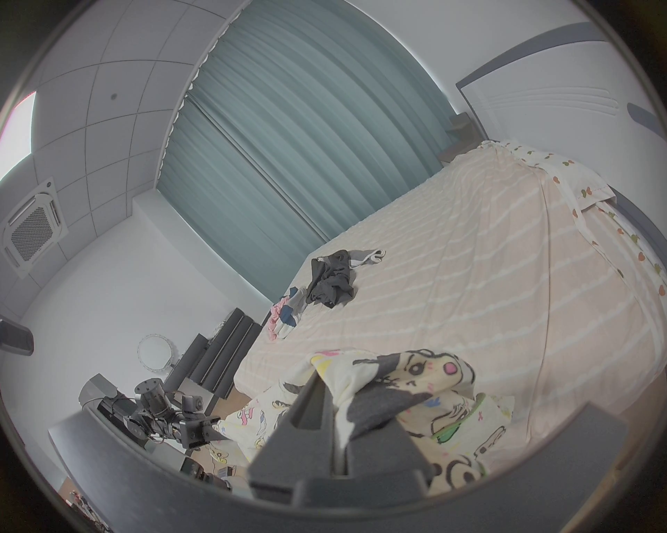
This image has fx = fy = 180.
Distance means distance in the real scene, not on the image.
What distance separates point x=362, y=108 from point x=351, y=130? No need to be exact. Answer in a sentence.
Measured point to point, point x=362, y=108 and point x=351, y=130 are 0.2 metres apart.
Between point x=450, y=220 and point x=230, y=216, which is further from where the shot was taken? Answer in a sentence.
Comparing point x=450, y=220 and point x=230, y=216, the more distant object is point x=230, y=216.
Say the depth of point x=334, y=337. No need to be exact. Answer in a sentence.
The camera is separated from point x=334, y=337 by 0.7 metres.
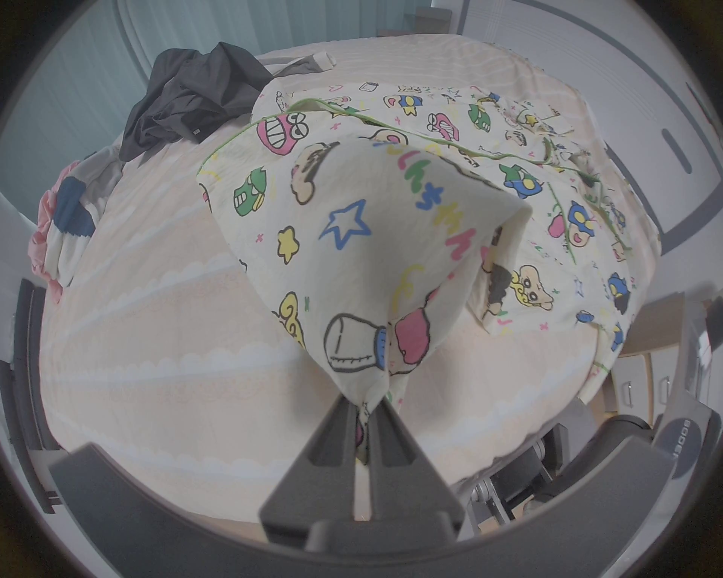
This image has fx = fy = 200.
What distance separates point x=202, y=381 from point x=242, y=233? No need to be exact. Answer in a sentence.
Measured point to point, point x=202, y=381 and point x=242, y=233 are 0.1 metres apart.
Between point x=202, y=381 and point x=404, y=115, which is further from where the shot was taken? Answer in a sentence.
Comparing point x=202, y=381 and point x=404, y=115, the more distant object is point x=404, y=115.
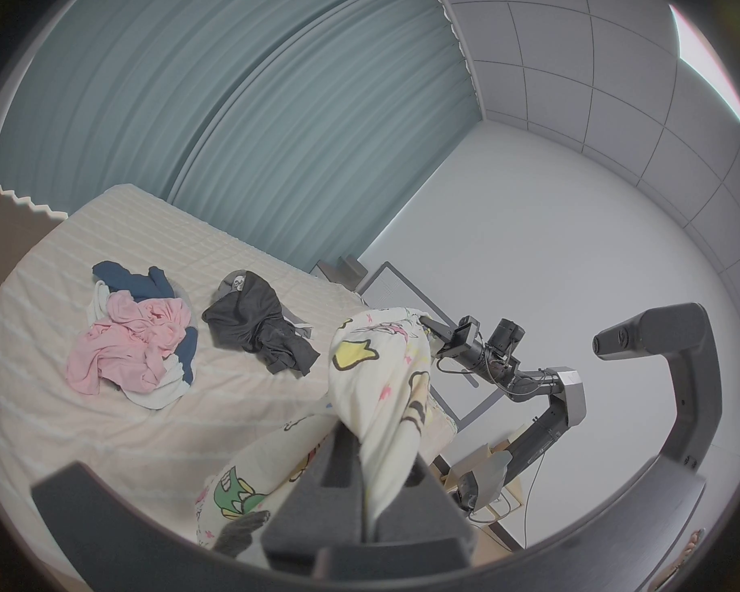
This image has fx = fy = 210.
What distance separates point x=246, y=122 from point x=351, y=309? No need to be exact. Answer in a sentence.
Measured point to point, point x=246, y=122 and point x=351, y=309 are 1.4 metres apart.
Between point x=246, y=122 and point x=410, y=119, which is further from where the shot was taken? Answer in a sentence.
Comparing point x=246, y=122 and point x=410, y=119, the more distant object is point x=410, y=119.
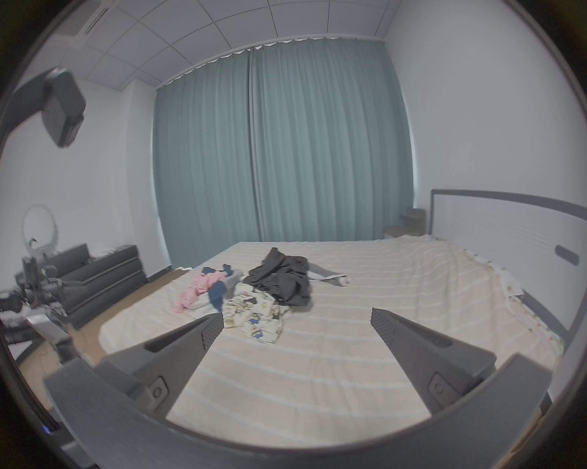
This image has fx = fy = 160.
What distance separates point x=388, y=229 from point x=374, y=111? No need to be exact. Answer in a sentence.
Measured point to point, point x=388, y=229 and point x=374, y=111 are 1.3 metres apart.
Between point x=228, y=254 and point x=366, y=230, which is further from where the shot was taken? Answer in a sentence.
Comparing point x=228, y=254 and point x=366, y=230, the more distant object is point x=366, y=230.
